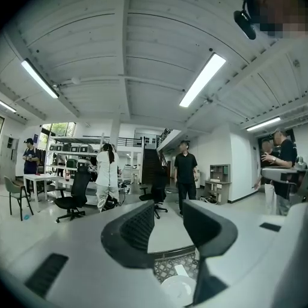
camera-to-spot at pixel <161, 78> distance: 153 cm
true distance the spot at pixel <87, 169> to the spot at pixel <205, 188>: 379 cm
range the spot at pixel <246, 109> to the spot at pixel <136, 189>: 476 cm
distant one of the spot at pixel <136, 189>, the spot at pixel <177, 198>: the spot at pixel <136, 189>
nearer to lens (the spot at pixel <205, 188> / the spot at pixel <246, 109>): the spot at pixel <246, 109>
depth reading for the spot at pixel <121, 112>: 290 cm
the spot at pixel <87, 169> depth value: 183 cm
